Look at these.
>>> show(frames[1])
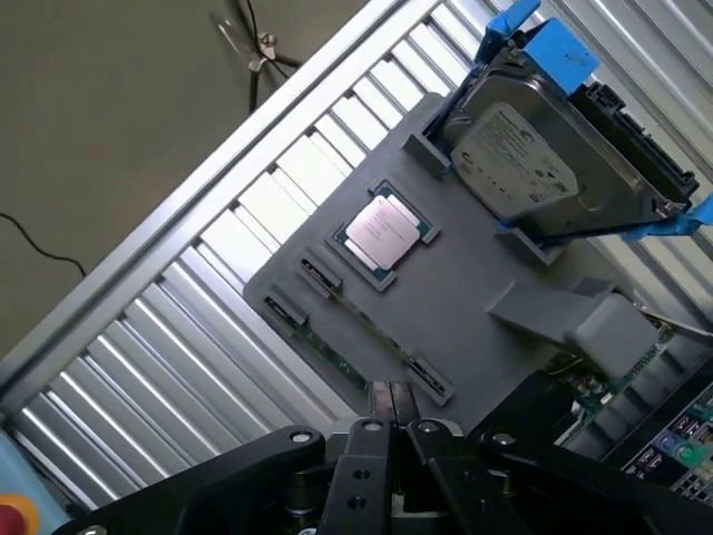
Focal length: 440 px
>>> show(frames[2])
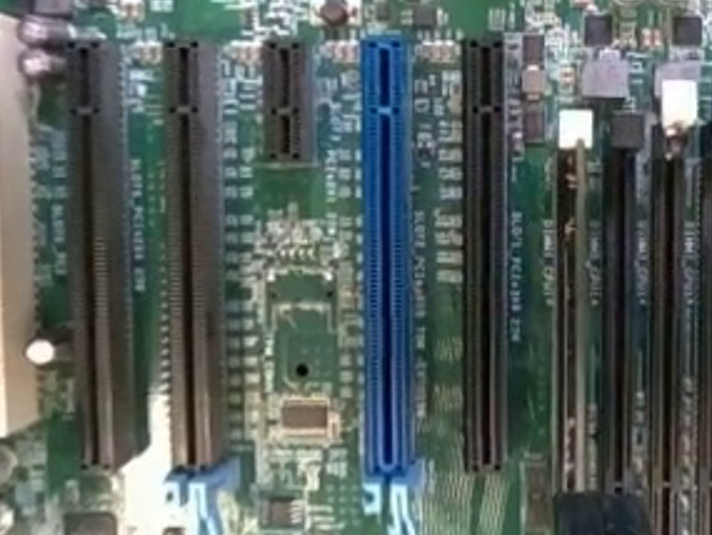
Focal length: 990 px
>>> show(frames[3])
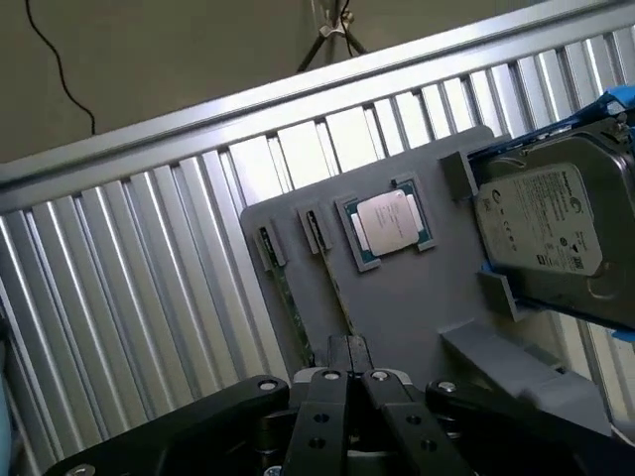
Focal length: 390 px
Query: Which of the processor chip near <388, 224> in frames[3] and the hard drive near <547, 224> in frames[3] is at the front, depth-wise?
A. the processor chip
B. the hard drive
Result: B. the hard drive
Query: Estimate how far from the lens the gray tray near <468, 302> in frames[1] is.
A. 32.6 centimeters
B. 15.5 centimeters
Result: A. 32.6 centimeters
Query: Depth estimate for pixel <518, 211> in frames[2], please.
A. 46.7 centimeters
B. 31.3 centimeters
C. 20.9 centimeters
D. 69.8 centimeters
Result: C. 20.9 centimeters
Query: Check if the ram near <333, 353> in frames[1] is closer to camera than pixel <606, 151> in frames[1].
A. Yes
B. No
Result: B. No
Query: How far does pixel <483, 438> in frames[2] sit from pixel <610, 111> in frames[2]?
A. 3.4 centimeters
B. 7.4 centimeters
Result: B. 7.4 centimeters
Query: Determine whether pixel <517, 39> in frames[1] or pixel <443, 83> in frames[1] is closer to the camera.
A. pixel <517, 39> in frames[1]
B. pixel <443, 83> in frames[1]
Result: A. pixel <517, 39> in frames[1]
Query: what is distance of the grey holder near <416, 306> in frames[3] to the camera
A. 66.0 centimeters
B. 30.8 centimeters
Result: B. 30.8 centimeters
